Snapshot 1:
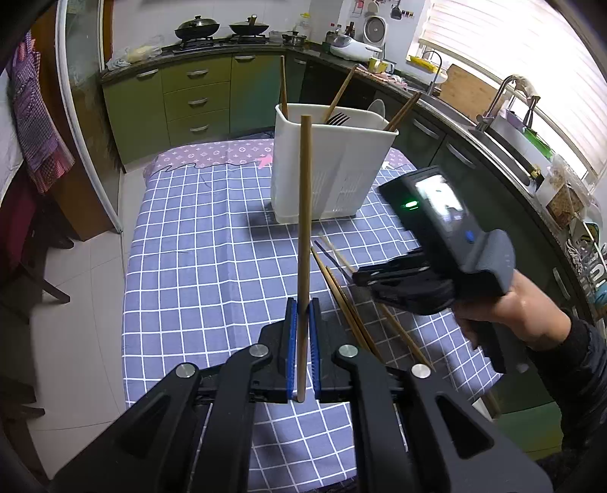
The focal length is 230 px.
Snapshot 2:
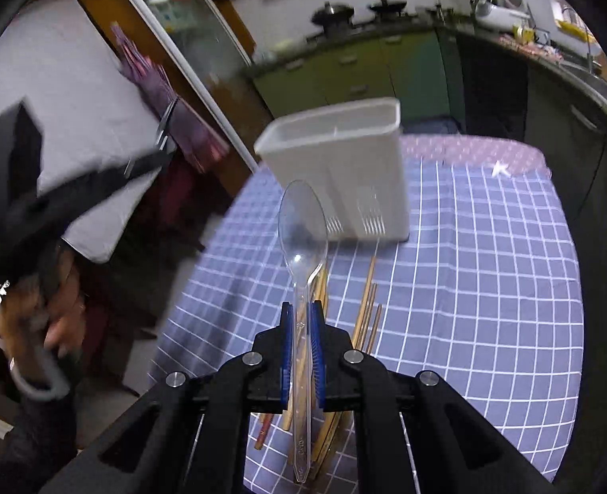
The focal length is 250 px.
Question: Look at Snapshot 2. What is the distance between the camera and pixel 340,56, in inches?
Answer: Somewhere near 46.2 inches.

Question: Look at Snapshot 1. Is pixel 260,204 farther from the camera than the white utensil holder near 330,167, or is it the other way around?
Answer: Pixel 260,204, it's more distant.

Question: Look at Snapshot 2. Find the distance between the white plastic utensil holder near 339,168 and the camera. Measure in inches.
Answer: Close to 8.3 inches.

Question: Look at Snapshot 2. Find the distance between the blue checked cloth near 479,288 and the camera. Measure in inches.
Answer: Looks like 8.3 inches.

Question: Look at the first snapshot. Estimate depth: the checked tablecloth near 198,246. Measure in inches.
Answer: It's about 11.5 inches away.

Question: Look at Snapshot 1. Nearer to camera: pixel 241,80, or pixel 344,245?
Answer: Pixel 344,245 is nearer.

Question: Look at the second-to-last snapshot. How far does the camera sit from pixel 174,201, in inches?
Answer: 13.0 inches, roughly.

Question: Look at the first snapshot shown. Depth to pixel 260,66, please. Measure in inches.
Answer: 49.5 inches.

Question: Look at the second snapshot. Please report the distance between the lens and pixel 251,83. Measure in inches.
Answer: It's 55.7 inches away.

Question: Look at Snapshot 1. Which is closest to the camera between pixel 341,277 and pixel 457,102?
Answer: Pixel 341,277.

